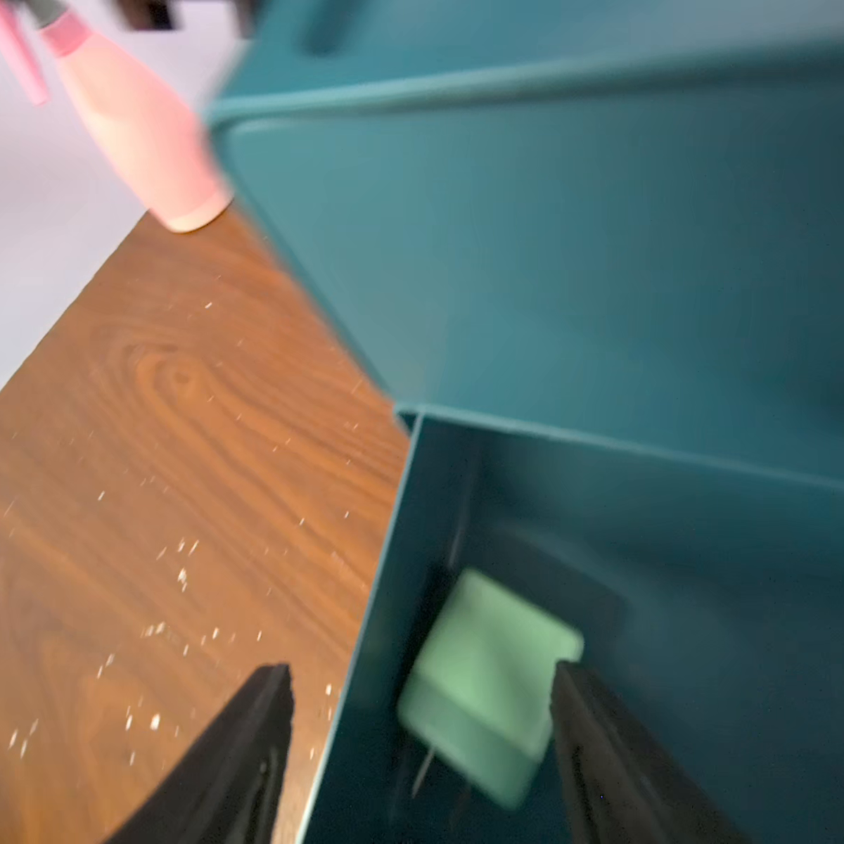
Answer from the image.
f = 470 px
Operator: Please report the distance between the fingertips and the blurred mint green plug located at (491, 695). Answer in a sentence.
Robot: The Euclidean distance from the gripper fingertips to the blurred mint green plug located at (491, 695) is 1.8 in.
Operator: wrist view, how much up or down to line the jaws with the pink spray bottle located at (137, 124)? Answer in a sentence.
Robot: From the hand camera's perspective, the pink spray bottle located at (137, 124) is offset from the gripper centerline by 4.7 in up.
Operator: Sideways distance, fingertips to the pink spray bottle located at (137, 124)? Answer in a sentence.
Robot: Taken left-right from the claw, the pink spray bottle located at (137, 124) is located 8.4 in left.
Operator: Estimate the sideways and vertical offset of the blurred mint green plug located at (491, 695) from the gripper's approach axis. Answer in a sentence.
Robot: To line the gripper up with the blurred mint green plug located at (491, 695) in its own frame, it should move 0.8 in right and 1.3 in down.
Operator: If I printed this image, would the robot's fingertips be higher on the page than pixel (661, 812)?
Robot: Yes.
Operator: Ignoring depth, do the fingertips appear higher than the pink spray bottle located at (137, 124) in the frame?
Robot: No.
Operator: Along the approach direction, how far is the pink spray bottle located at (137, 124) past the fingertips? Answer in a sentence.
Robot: Counting only the direction the gripper points, the pink spray bottle located at (137, 124) is ahead of the jaw tips by 14.7 in.
